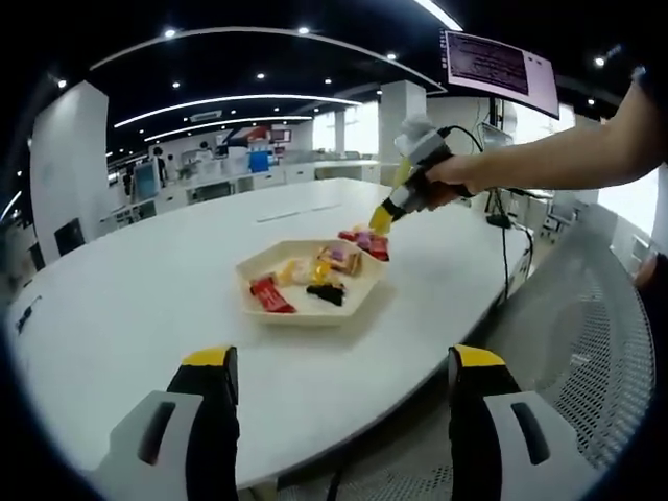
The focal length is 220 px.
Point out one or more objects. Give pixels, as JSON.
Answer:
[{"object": "counter", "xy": [136, 303]}]

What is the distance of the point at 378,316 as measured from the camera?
0.26 metres

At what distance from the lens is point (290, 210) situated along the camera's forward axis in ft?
2.27

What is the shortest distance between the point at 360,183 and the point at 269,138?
15.389 ft

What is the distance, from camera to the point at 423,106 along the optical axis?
11.869ft

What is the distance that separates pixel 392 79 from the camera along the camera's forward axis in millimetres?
3469

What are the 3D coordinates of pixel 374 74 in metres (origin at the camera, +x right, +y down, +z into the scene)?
(0.643, -3.622, 3.327)

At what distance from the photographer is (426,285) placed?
317 mm

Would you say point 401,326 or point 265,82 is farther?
point 265,82

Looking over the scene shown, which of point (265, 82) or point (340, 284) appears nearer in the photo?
point (340, 284)

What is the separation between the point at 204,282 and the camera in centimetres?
31.7

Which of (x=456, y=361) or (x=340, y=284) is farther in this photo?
(x=340, y=284)

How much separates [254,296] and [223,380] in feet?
0.69

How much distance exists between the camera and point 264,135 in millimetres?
4995

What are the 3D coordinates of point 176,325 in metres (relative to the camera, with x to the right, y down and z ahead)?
(-0.221, 0.095, 0.221)

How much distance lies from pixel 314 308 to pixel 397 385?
137 mm

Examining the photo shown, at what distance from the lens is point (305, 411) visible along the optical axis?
0.15m

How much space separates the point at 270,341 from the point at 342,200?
66.3 cm
